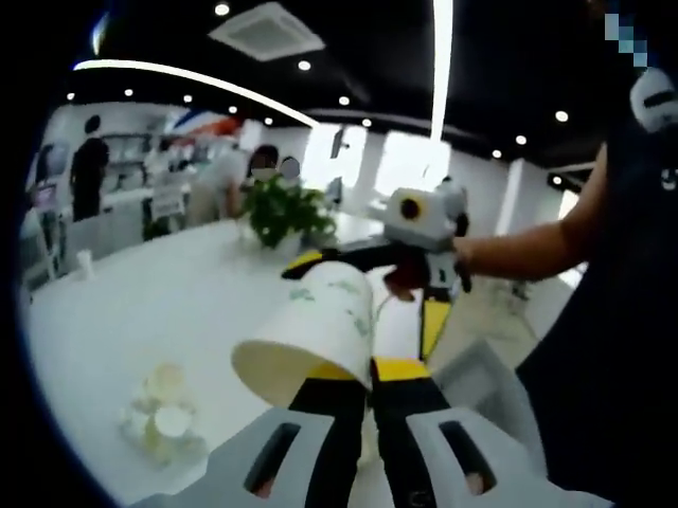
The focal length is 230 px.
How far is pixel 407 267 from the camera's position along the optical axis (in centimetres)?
29.2

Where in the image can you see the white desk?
(159, 307)

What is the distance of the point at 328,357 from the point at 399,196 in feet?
0.714

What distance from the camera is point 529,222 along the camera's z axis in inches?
147.94

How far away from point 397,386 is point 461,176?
5.753 meters

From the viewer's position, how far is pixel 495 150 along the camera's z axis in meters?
4.384

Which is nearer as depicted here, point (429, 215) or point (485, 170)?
point (429, 215)

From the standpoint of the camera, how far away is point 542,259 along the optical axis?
0.291 m

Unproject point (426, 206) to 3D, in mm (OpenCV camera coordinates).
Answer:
(76, -60, 243)

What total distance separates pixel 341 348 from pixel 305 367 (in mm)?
20

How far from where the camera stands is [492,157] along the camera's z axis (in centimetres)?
445.8

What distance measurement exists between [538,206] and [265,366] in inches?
210.76

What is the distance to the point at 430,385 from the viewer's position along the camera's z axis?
0.083m

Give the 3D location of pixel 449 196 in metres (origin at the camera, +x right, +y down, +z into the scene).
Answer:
(0.105, -0.074, 0.240)

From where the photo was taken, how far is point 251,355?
0.094 m

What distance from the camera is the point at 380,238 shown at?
30.3 cm

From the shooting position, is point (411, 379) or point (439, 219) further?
point (439, 219)

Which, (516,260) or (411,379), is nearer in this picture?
(411,379)
